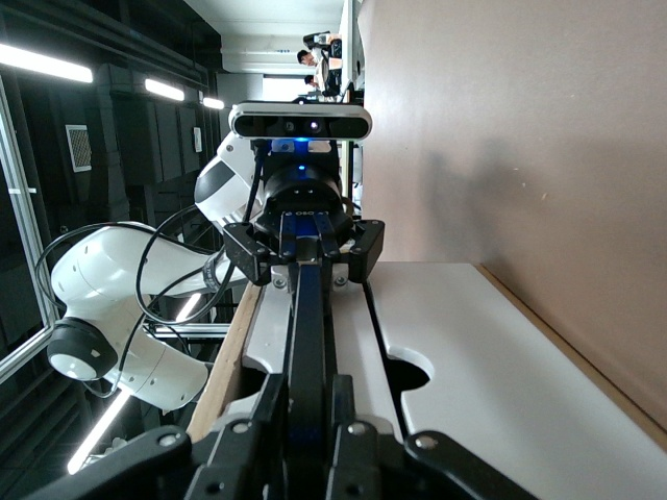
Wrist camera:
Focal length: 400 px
<question>Give the range difference of the surface at (x=411, y=172) relative to the curved notch at (x=408, y=373). (Unit: inches) Digits only.</question>
<answer>17.1</answer>
<question>Is the distance from the camera to the surface at (x=91, y=474) greater than the distance to the surface at (x=522, y=460)?</question>
<answer>no</answer>
<question>Tell me which of the surface at (x=9, y=167) and the surface at (x=206, y=189) is more distant from the lens.</question>
<answer>surface at (x=9, y=167)</answer>
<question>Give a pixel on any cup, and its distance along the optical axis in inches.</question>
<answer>can't see any cup</answer>
